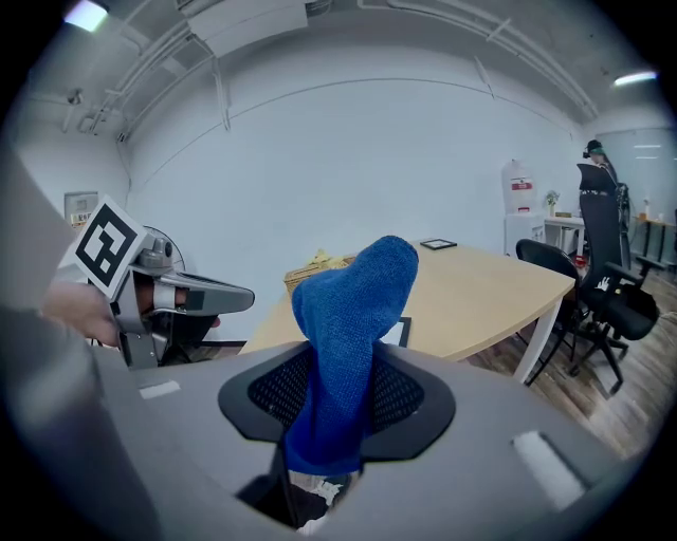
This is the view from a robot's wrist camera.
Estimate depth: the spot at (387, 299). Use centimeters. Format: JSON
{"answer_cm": 9.9}
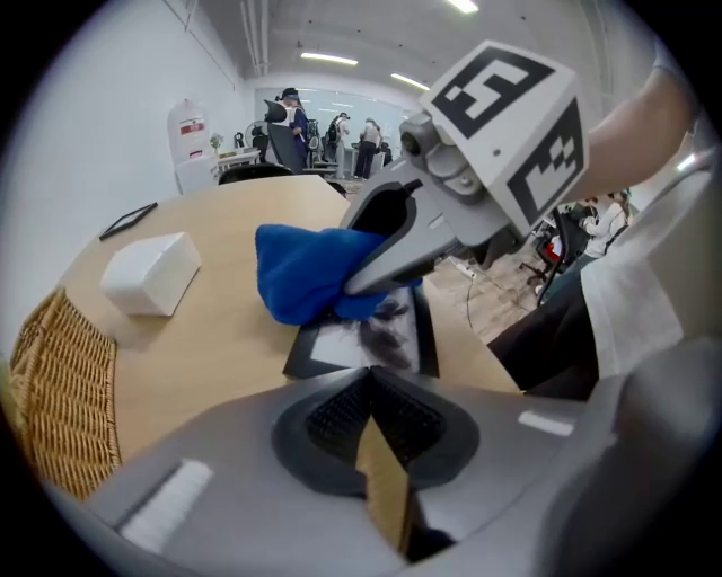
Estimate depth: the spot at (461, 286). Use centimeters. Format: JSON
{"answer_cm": 124.0}
